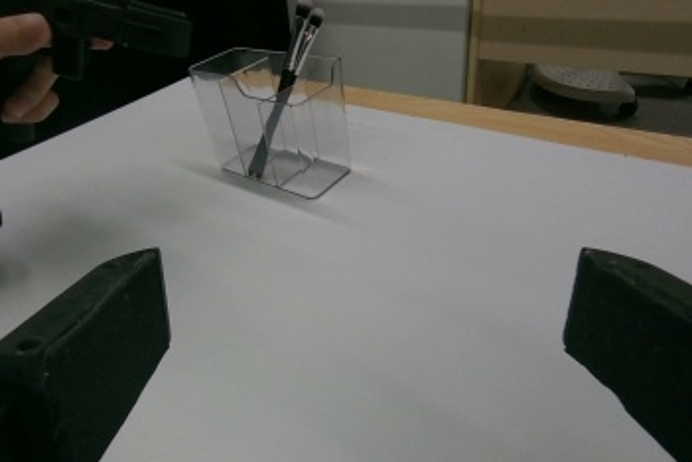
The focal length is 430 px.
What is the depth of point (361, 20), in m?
1.549
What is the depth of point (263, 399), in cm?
22.6
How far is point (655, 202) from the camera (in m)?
0.309
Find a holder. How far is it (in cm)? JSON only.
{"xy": [308, 119], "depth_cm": 32.6}
